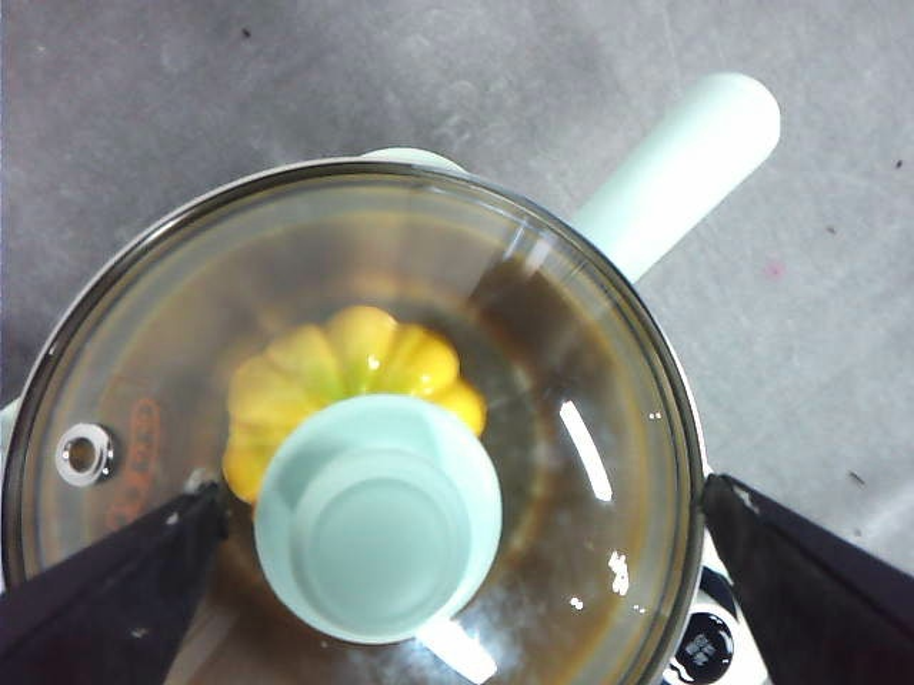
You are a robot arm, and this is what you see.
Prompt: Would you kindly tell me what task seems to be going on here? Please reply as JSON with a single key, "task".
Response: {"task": "placing the glass lid on the pot or lifting it off"}

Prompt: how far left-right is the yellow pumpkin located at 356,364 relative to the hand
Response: left by 27 millimetres

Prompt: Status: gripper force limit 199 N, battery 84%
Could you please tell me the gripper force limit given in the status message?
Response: 199 N

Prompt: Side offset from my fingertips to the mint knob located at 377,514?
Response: left by 16 millimetres

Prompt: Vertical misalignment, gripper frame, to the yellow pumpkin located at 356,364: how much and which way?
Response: up by 14 millimetres

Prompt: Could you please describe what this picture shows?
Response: A pot with a pale mint handle sits on a grey surface, covered by a clear glass lid with a mint knob, and a yellow pumpkin-shaped object is visible through the glass, with dark gripper fingers at the lower edges.

